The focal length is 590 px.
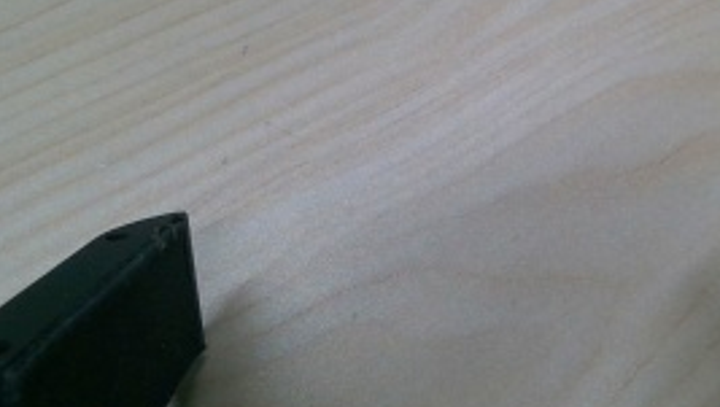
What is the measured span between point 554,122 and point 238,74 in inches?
2.61

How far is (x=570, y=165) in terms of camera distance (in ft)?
0.357

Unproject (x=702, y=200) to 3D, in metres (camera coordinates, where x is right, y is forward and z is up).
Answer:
(0.064, 0.102, 0.001)

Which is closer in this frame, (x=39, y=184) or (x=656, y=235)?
(x=656, y=235)

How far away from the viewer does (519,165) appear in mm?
110

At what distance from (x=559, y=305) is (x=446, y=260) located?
0.84 inches

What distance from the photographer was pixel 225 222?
0.369 feet

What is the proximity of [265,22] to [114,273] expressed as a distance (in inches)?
3.09

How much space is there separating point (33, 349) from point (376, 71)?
0.084m

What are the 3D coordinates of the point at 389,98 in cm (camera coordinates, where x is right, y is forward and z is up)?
(0.6, 12.0, 2.2)

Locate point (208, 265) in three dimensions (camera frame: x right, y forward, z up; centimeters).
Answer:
(-2.7, 10.9, -1.1)

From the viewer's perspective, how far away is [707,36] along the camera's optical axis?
118mm

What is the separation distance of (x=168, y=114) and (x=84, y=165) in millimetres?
19

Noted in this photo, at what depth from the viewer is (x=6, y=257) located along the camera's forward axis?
114 mm

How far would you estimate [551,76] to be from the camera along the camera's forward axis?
11.8 cm

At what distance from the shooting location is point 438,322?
0.325 feet

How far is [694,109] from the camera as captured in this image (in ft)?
0.364

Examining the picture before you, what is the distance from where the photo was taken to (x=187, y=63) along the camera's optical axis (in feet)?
0.426

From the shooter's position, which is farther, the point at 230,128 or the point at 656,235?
the point at 230,128

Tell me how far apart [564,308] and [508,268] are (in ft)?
0.039
